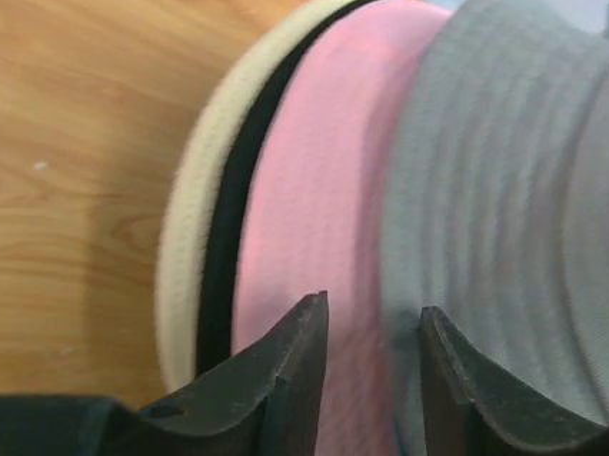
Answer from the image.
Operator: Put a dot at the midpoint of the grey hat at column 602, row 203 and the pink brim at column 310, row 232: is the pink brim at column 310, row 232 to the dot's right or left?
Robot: left
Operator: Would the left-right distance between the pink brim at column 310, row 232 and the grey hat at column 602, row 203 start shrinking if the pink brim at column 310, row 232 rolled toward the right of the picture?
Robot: yes
